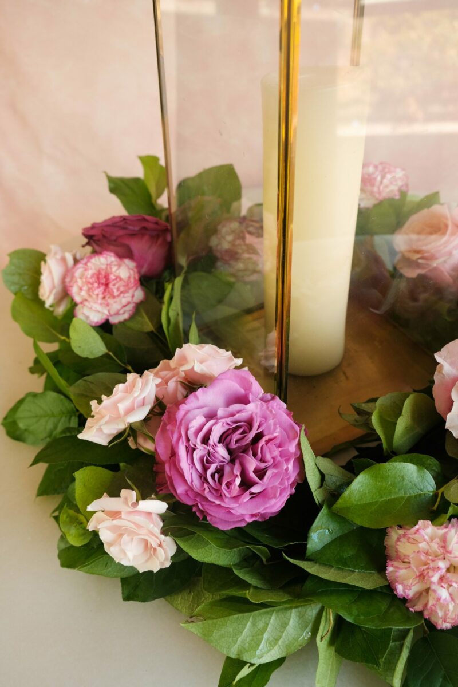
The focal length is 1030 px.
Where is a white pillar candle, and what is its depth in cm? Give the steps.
Position in the image: (317, 209)
Endpoints: (309, 374), (323, 66)
Apparent size = sqrt((323 - 309)^2 + (374 - 66)^2) = 308 px
True size: about 20.1 cm
Depth = focal length * true size / apparent size = 1030 * 20.1 / 308 = 67.2 cm
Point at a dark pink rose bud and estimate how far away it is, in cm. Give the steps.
Position in the image: (133, 241)
Endpoints: (83, 229), (169, 252)
Apparent size = sqrt((169 - 83)^2 + (252 - 229)^2) = 89 px
True size: about 7.7 cm
Depth = focal length * true size / apparent size = 1030 * 7.7 / 89 = 89.1 cm
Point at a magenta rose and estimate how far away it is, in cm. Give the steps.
Position in the image: (229, 452)
Endpoints: (209, 385), (251, 521)
Apparent size = sqrt((251 - 209)^2 + (521 - 385)^2) = 142 px
True size: about 8.6 cm
Depth = focal length * true size / apparent size = 1030 * 8.6 / 142 = 62.4 cm
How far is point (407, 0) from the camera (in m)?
0.647
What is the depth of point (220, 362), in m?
0.662
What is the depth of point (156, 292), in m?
0.891
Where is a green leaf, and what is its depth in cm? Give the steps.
Position in the image: (254, 627)
Endpoints: (182, 624), (313, 628)
Apparent size = sqrt((313 - 182)^2 + (628 - 624)^2) = 131 px
True size: about 7.9 cm
Depth = focal length * true size / apparent size = 1030 * 7.9 / 131 = 62.1 cm
